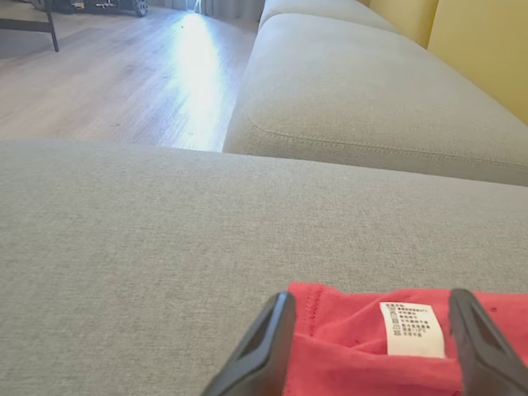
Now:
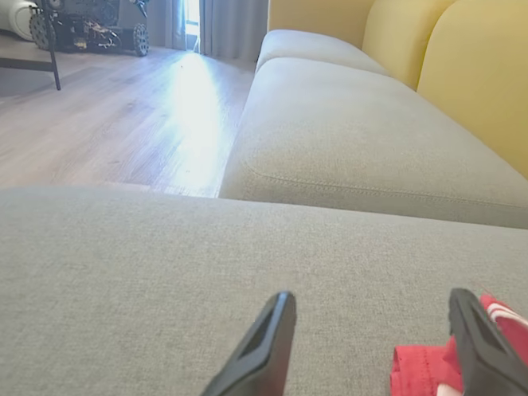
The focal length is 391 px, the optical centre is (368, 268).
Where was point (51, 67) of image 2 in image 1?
[48, 28]
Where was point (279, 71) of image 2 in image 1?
[282, 26]
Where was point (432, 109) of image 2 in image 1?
[443, 67]
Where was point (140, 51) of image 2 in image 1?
[139, 11]
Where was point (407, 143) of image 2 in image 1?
[418, 100]
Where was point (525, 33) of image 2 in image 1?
out of view
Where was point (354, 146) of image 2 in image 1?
[363, 101]
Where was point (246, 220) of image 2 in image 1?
[249, 172]
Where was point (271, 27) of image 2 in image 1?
out of view
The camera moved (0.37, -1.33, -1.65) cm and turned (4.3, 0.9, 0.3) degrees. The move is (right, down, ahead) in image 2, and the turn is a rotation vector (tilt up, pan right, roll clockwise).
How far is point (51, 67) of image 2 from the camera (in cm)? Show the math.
Same point in image 1: (48, 28)
Lens distortion: too large to triangulate
Depth by eye ≈ 171.3 cm
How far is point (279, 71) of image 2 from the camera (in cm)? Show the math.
Same point in image 1: (282, 26)
Lens distortion: small
Without the rotation = (282, 26) rotated by (-4.3, -0.9, -0.3) degrees = (278, 65)
Disparity in y = 65 - 71 = -6 px, too small to triangulate
Depth by eye ≈ 114.5 cm
